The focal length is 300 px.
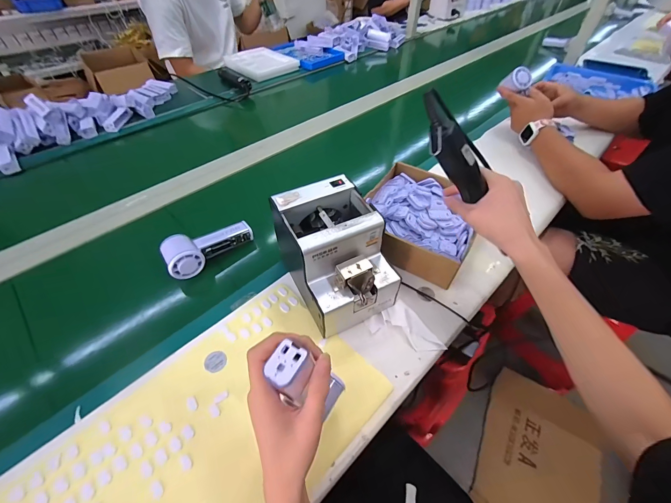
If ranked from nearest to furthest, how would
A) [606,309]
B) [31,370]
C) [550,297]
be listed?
[550,297] < [606,309] < [31,370]

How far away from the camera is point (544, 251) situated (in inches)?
14.15

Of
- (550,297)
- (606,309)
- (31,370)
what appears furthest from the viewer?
(31,370)

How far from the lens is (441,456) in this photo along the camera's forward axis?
0.975 m

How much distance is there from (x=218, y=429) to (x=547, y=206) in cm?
75.3

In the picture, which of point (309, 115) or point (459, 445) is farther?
point (309, 115)

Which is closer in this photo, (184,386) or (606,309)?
(184,386)

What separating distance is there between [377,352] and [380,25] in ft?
5.264

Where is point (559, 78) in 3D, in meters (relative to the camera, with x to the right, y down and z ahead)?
(0.845, -0.655, 1.129)

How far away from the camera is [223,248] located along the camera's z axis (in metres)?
0.552

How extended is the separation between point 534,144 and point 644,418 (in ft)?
2.124

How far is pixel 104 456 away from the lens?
0.346 metres

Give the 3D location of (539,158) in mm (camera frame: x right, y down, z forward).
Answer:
(499, -228, 729)

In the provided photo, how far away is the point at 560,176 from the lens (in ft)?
2.227

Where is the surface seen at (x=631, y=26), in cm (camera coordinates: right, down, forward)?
(154.8, -117.3, 155.8)

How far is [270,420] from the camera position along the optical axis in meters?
0.254

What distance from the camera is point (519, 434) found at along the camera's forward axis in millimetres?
1030

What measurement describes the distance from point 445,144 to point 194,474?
0.482 m

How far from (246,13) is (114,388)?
5.785 feet

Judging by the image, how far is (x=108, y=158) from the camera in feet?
2.979

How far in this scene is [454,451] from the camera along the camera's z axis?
980 mm

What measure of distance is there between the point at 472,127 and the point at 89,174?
1.238m
